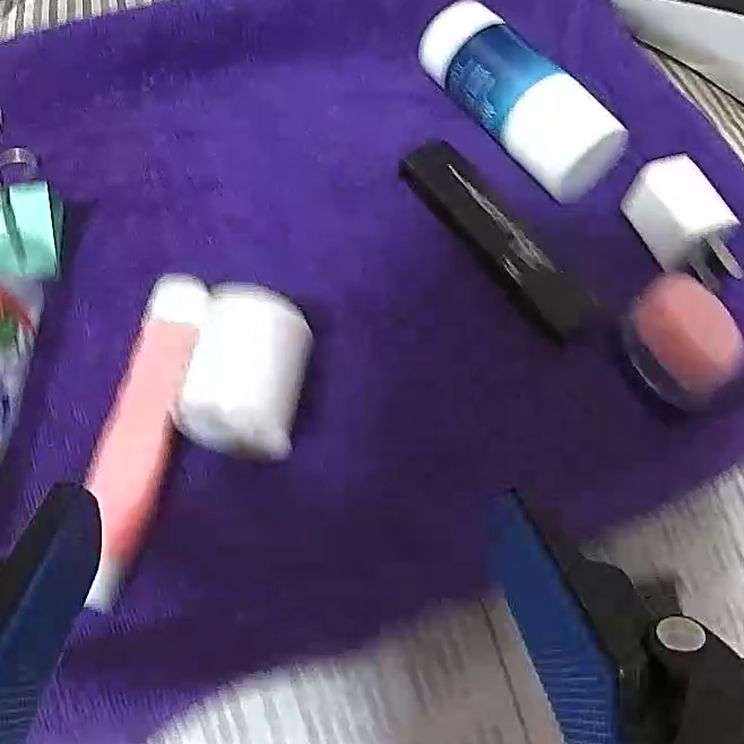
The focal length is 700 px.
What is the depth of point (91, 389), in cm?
18.4
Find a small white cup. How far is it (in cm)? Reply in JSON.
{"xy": [247, 369], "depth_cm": 16.1}
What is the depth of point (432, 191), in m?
0.21
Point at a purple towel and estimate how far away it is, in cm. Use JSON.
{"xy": [264, 165], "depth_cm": 22.9}
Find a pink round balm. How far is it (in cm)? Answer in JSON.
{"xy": [688, 335], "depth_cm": 16.8}
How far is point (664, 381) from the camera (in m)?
0.18
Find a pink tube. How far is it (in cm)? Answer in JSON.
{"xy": [139, 437], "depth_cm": 16.6}
